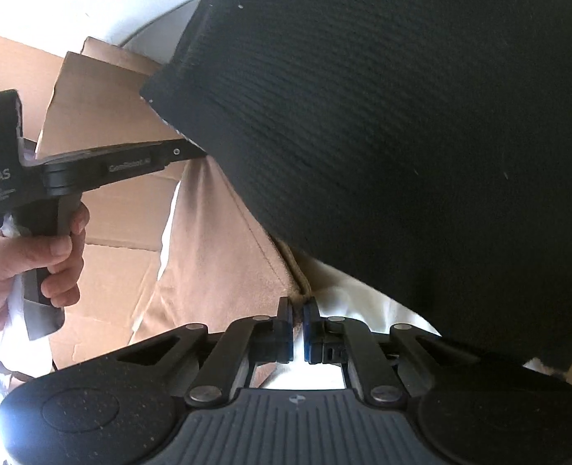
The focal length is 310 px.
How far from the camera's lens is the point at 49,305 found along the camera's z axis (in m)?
0.166

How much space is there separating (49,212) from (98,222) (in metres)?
0.199

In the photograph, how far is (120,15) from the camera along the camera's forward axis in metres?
0.221

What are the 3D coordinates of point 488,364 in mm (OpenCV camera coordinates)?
(49, 33, 59)

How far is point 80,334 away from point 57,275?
17.65 inches

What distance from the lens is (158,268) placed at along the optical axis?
1.420 feet

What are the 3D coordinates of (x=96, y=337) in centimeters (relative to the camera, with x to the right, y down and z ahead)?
(-38.2, 20.8, 51.1)

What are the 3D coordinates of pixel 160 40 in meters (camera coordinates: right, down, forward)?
(-0.128, -0.192, 0.249)

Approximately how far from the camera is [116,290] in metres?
0.439

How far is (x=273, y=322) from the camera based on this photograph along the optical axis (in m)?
0.096

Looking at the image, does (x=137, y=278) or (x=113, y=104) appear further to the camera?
(x=137, y=278)

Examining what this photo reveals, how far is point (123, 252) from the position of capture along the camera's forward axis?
38.5 cm

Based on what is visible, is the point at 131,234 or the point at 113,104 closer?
the point at 113,104

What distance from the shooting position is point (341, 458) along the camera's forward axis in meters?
0.041

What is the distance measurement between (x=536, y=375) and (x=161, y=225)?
15.59 inches

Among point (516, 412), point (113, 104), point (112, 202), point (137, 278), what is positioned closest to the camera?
point (516, 412)

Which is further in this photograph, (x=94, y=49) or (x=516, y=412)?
(x=94, y=49)

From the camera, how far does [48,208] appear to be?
0.490 ft

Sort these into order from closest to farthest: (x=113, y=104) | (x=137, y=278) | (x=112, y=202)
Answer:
(x=113, y=104)
(x=112, y=202)
(x=137, y=278)

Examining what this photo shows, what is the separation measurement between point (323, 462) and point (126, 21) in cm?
35.4

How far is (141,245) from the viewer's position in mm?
389

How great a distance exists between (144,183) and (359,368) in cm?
32.7

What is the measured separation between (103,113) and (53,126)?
5.5cm
